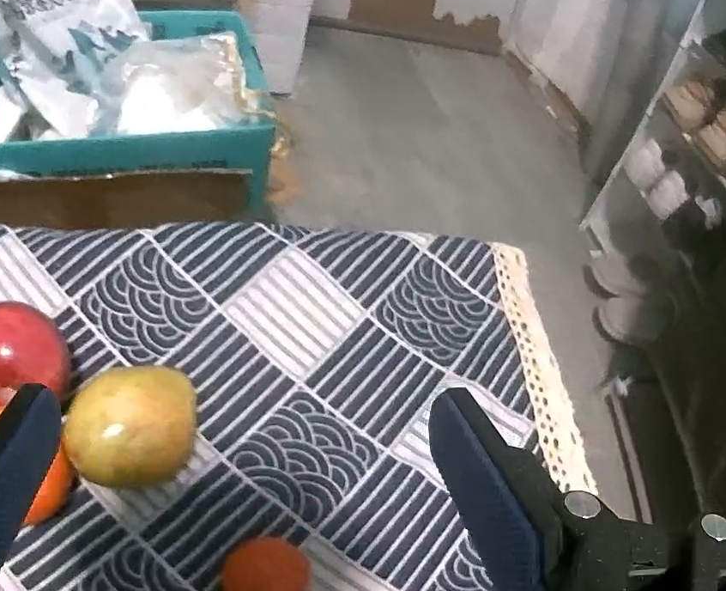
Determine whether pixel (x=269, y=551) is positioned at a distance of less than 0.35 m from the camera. yes
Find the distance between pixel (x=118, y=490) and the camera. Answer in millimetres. approx. 270 mm
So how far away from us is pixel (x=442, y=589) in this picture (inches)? approx. 10.9 in
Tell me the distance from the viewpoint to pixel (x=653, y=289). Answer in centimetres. approx. 102.4 cm
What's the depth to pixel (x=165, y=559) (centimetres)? approx. 25.4 cm
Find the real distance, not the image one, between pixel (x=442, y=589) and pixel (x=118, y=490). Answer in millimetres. approx. 199 mm
